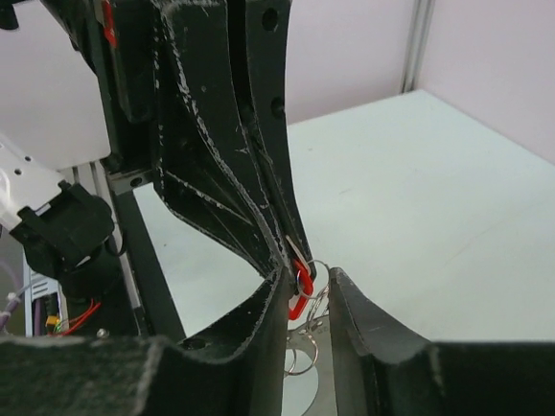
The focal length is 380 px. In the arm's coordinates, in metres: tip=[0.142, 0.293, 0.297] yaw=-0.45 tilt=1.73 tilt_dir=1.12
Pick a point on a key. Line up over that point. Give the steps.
Key: pixel (302, 285)
Going straight down, the gripper lands: below the picture
Offset right in the picture ≈ -0.003 m
Offset up in the picture ≈ 0.011 m
Picture right, in the arm's axes = (cos(yaw), sin(yaw)) = (cos(-0.45), sin(-0.45)) = (0.900, -0.435)
Picture up, in the arm's axes = (-sin(yaw), cos(yaw)) = (0.435, 0.900)
Move = offset right × picture right + offset up × picture up = -0.003 × (0.900, -0.435) + 0.011 × (0.435, 0.900) = (0.002, 0.011) m
Goal = tip + move = (0.142, 0.293) + (0.002, 0.011) = (0.144, 0.304) m
Distance to move = √(0.002² + 0.011²) = 0.011 m
Lined up before moving (within 0.02 m)? 0.011 < 0.02, so yes
